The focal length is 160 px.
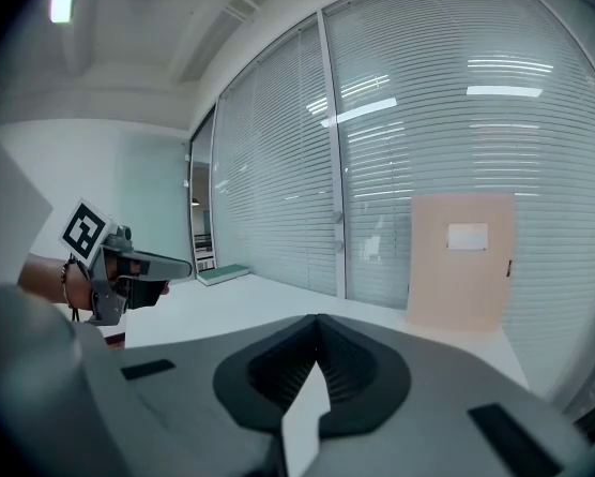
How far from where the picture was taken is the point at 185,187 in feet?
5.909

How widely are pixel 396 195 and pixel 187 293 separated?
0.864 meters

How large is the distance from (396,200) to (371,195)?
7.6 centimetres

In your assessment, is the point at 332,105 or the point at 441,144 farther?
the point at 332,105

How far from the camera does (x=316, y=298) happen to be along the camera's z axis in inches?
22.07

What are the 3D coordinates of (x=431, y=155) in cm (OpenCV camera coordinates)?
(36.0, -22.4, 32.0)

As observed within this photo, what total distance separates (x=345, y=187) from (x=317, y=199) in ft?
0.385

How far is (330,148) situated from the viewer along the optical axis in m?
0.515

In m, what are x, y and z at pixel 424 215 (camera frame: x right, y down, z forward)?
(0.275, -0.047, 0.288)

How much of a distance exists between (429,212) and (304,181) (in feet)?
1.466

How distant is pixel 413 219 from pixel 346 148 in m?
0.330

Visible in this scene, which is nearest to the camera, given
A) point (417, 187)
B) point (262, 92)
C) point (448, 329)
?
point (448, 329)

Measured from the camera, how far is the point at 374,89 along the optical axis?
381 mm

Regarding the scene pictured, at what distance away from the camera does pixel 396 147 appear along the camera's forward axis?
38.1 cm

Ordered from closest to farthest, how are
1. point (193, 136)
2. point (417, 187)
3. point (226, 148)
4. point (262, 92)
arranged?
point (417, 187)
point (262, 92)
point (226, 148)
point (193, 136)

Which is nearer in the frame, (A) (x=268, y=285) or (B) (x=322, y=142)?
(B) (x=322, y=142)

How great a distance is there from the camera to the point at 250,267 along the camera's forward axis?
35.32 inches

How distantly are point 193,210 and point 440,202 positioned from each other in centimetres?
232.6

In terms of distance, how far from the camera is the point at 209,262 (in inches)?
81.53

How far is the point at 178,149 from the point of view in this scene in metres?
1.694

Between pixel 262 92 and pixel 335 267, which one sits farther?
pixel 262 92

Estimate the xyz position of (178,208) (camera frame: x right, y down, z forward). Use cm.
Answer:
(-148.0, -35.3, 177.0)

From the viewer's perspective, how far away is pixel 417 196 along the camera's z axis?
0.294 meters
